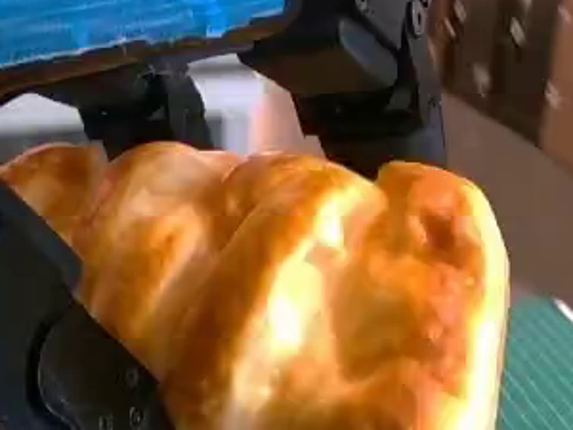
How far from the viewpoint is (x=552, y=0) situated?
2580mm

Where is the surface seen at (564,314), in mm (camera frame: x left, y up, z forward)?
(-184, -65, 502)

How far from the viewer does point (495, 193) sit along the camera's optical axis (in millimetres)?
2358

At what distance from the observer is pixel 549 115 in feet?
8.460

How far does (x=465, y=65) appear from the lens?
3142 mm

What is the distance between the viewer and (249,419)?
0.366 feet

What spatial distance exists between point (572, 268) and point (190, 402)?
197.4cm

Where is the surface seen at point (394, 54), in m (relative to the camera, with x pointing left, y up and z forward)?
(-0.019, 0.029, 0.133)

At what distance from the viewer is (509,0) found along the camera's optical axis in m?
2.817

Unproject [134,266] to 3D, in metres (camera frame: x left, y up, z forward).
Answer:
(0.024, -0.008, 0.117)

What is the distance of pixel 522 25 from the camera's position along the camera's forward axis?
2752 mm

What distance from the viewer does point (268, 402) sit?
112mm

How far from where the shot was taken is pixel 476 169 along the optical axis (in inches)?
99.95
